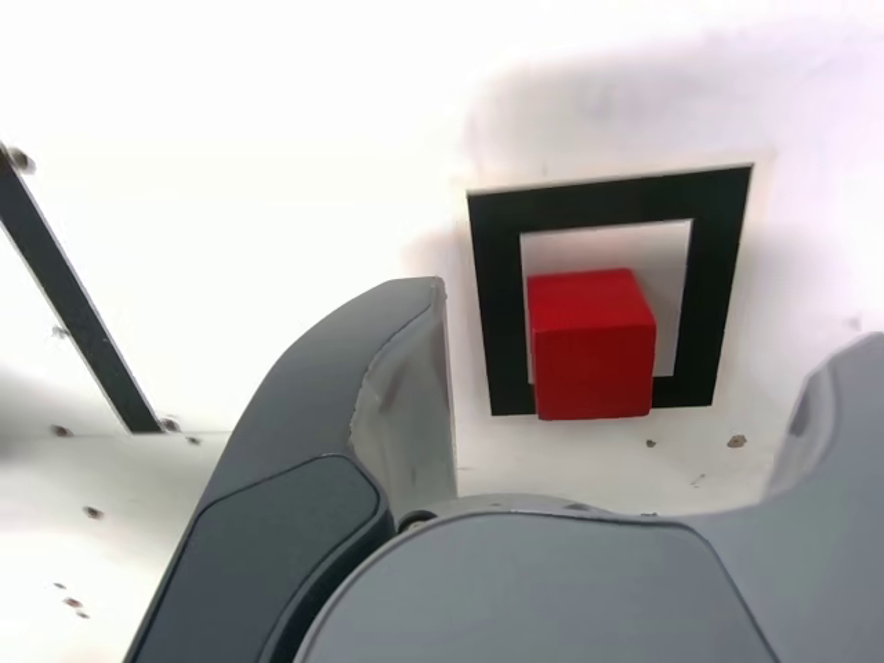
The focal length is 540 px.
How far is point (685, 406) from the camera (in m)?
0.238
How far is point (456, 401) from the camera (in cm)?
24.8
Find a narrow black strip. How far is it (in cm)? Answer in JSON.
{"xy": [71, 311], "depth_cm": 24.0}
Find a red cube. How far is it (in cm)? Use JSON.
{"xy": [591, 343], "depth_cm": 18.0}
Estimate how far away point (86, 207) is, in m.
0.211
